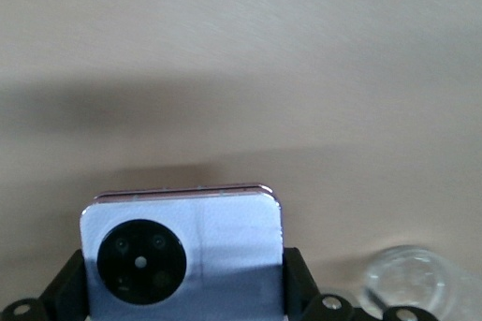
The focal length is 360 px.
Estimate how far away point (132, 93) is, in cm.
19.1
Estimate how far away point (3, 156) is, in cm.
19.2
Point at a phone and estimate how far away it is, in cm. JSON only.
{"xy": [182, 267], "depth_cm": 12.9}
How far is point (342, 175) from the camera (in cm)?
20.9
